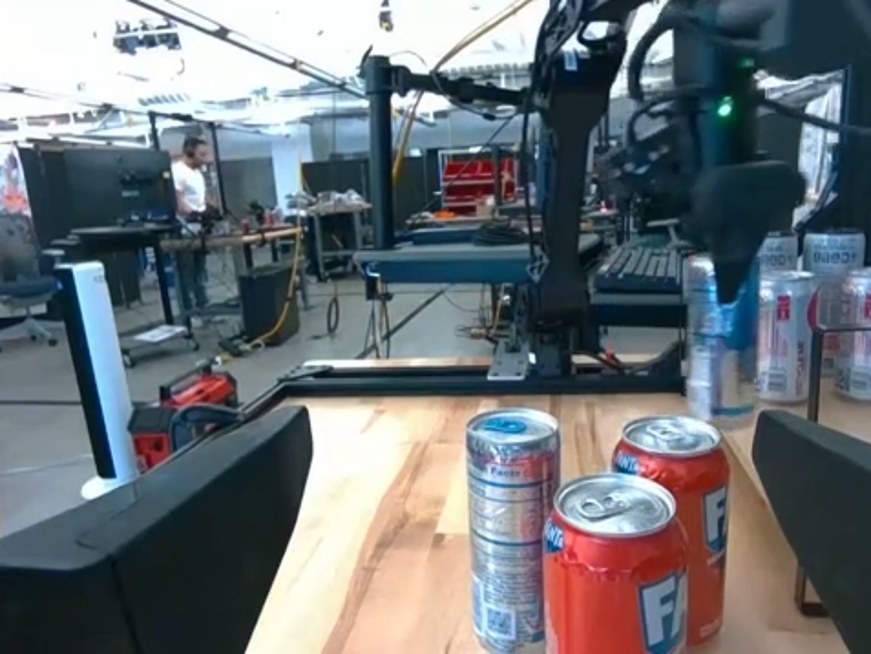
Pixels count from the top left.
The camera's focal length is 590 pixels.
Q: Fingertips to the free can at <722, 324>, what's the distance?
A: 384 mm
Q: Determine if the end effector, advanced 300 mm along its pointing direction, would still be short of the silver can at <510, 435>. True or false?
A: false
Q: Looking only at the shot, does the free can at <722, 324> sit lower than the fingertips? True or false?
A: false
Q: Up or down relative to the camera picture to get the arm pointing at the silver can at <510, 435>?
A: down
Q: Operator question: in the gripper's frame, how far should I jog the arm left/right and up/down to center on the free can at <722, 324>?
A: 172 mm to the right and 93 mm down
